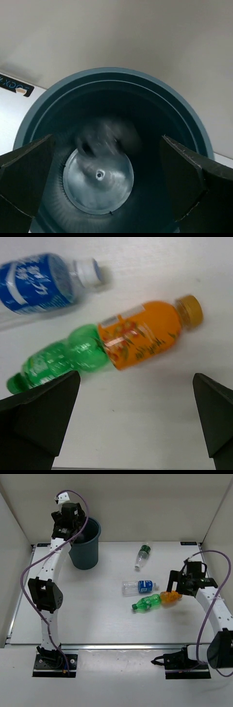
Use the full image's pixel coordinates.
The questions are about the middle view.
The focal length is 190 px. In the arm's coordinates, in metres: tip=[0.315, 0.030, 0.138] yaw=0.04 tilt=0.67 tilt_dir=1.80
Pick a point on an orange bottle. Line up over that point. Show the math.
Orange bottle: at (143, 336)
Going straight down, the gripper lands at: (147, 358)
Gap right in the image ≈ -0.003 m
Gap up in the image ≈ 0.024 m
Image right, in the arm's axes = (cos(yaw), sin(yaw)) = (cos(0.04), sin(0.04)) = (0.999, 0.040)
Image up, in the arm's axes = (-sin(yaw), cos(yaw)) = (-0.040, 0.999)
Move = gap right × image right + gap up × image up = -0.003 × (0.999, 0.040) + 0.024 × (-0.040, 0.999) = (-0.004, 0.024) m
Goal = tip + move = (0.315, 0.030) + (-0.004, 0.024) = (0.311, 0.054) m
Distance to move = √((-0.004)² + 0.024²) = 0.024 m
Lined up before the move (within 0.02 m)? 0.024 ≥ 0.02, so no
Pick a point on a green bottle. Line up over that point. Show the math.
Green bottle: at (61, 359)
Going straight down, the gripper lands at: (147, 358)
Gap right in the image ≈ -0.107 m
Gap up in the image ≈ -0.007 m
Image right, in the arm's axes = (cos(yaw), sin(yaw)) = (cos(0.04), sin(0.04)) = (0.999, 0.040)
Image up, in the arm's axes = (-sin(yaw), cos(yaw)) = (-0.040, 0.999)
Move = gap right × image right + gap up × image up = -0.107 × (0.999, 0.040) + (-0.007) × (-0.040, 0.999) = (-0.107, -0.011) m
Goal = tip + move = (0.315, 0.030) + (-0.107, -0.011) = (0.208, 0.019) m
Distance to move = √((-0.107)² + (-0.011)²) = 0.108 m
Lined up before the move (within 0.02 m)? 0.108 ≥ 0.02, so no
